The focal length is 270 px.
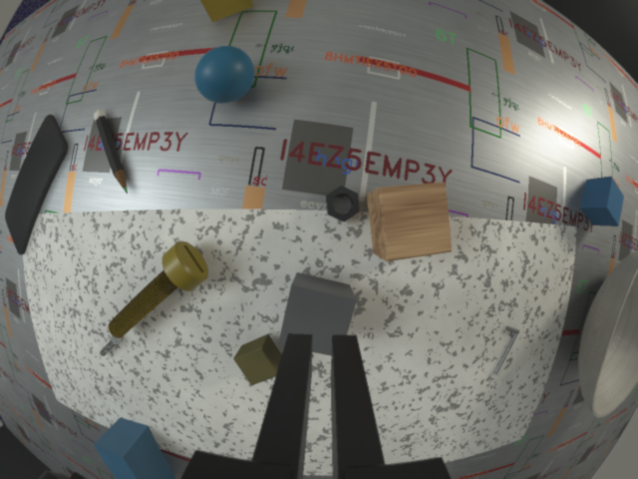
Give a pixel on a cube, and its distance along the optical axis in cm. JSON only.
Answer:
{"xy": [258, 359], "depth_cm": 15.3}

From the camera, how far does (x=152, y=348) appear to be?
177 millimetres

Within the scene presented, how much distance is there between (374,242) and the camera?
0.162m

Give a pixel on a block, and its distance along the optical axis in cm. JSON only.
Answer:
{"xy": [318, 310], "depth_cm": 13.8}

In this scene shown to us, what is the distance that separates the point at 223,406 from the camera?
18.0 centimetres

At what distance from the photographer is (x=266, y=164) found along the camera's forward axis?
0.168 metres

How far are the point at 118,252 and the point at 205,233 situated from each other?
3.33 inches

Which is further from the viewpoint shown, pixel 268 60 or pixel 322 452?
pixel 322 452

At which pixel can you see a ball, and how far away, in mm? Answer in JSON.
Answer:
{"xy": [224, 74], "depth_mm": 129}

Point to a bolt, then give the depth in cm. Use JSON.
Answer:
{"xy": [178, 269], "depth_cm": 14.2}

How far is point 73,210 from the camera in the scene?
0.558 feet

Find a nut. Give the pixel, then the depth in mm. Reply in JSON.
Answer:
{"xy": [351, 196], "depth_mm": 159}

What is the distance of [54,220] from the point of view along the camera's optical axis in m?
0.170

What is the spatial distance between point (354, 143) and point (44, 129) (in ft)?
1.026

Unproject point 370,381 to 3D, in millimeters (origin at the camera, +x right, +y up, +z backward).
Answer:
(38, -105, -177)

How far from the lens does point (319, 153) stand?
0.167 m

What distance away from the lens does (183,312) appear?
0.573ft

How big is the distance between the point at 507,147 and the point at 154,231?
0.276 m

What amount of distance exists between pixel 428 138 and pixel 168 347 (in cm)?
24.8

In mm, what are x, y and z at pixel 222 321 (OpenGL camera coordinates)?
(-68, -58, -175)

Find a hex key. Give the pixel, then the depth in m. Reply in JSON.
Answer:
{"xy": [508, 347], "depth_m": 0.173}
